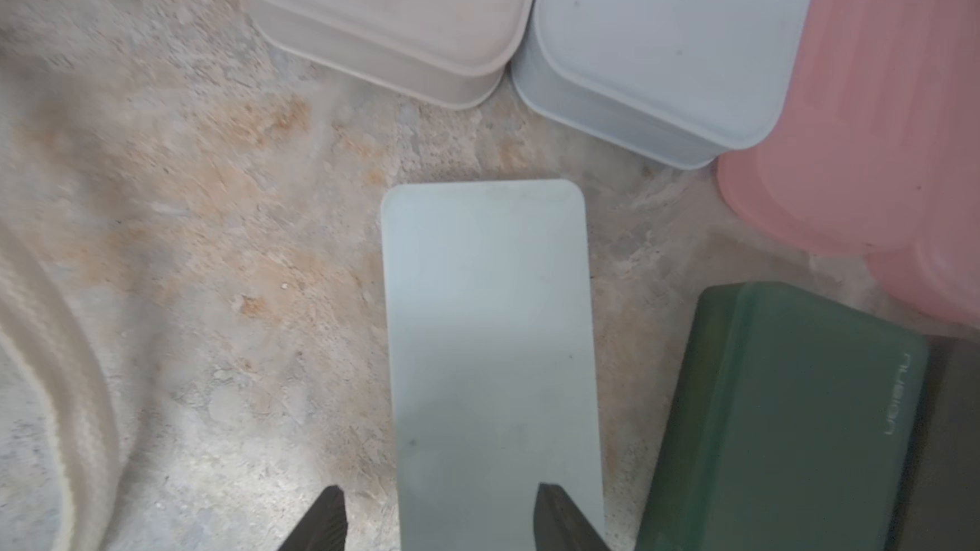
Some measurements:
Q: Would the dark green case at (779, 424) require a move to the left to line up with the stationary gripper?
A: Yes.
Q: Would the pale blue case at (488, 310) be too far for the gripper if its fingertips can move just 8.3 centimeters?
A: No.
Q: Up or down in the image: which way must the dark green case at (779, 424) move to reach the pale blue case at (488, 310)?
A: Up.
